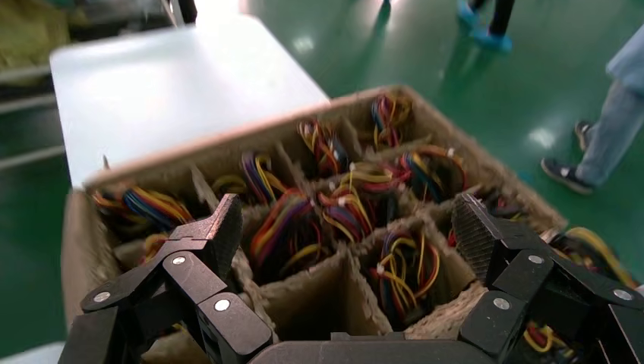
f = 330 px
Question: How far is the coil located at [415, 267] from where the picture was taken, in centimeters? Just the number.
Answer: 31.8

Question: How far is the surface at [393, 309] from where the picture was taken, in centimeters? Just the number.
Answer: 29.4

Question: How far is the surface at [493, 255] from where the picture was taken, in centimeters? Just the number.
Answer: 11.3

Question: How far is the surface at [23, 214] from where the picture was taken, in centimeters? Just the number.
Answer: 116.4

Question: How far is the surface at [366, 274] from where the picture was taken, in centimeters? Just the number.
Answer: 30.1

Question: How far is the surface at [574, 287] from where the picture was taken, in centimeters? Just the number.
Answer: 9.3

